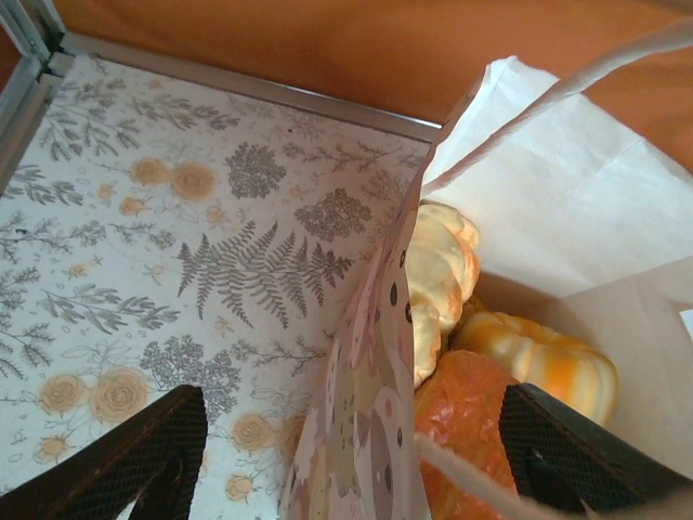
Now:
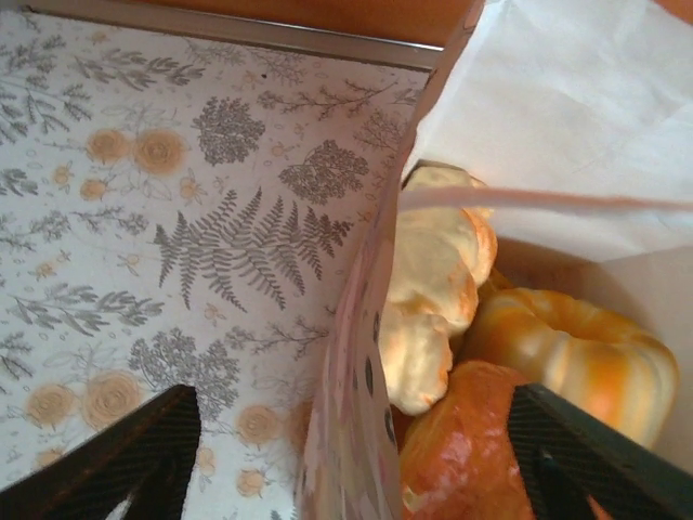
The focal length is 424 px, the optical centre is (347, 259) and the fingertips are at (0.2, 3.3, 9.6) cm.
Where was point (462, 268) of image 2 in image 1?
[452, 277]
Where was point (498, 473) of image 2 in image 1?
[473, 431]
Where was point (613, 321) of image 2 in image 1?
[569, 341]
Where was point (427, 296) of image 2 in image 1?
[424, 294]
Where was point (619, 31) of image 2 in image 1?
[564, 111]
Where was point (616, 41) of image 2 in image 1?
[563, 117]
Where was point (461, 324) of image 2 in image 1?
[448, 322]
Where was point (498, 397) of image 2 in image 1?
[476, 373]
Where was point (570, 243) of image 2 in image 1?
[537, 278]
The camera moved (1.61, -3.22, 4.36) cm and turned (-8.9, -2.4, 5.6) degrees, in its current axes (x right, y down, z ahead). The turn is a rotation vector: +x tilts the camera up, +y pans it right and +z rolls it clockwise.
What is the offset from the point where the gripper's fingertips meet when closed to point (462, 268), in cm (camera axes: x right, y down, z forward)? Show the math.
Same point in image 1: (452, 277)
Lens distortion: small
Corrected for the turn = (452, 277) rotated by (8.9, 2.4, -5.6) degrees = (470, 199)
Disparity in y = 199 - 268 = -69 px
Pixels from centre = 199 - 259 = -60 px
Depth = (focal length · move down - pixels from centre · move ahead) / disparity = (424 · (-3.22) - (-60) · 4.36) / (-69) = (-1365.28 - (-261.6)) / (-69) = -1103.68 / (-69) = 16.0 cm
Right of the camera = (x - centre x) · depth / focal length = (462 - 347) · 16.0 / 424 = 4.3 cm
Down from the camera = (y - centre y) · depth / focal length = (268 - 259) · 16.0 / 424 = 0.3 cm
Offset = (right, down, depth) - fingertips = (4.3, 0.3, 16.0) - (0.2, 3.3, 9.6) = (4.1, -3.0, 6.4) cm
Would closing now pinch that exact spot? no
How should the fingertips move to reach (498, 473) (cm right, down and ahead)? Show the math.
Same point in image 1: (473, 431)
Lens distortion: small
Corrected for the turn = (473, 431) rotated by (8.9, 2.4, -5.6) degrees = (499, 347)
Disparity in y = 347 - 473 = -126 px
Pixels from centre = 347 - 259 = 88 px
Depth = (focal length · move down - pixels from centre · move ahead) / disparity = (424 · (-3.22) - 88 · 4.36) / (-126) = (-1365.28 - 383.68) / (-126) = -1748.96 / (-126) = 13.9 cm
Right of the camera = (x - centre x) · depth / focal length = (498 - 347) · 13.9 / 424 = 5.0 cm
Down from the camera = (y - centre y) · depth / focal length = (473 - 259) · 13.9 / 424 = 7.0 cm
Offset = (right, down, depth) - fingertips = (5.0, 7.0, 13.9) - (0.2, 3.3, 9.6) = (4.8, 3.7, 4.3) cm
Would closing now pinch that exact spot? no
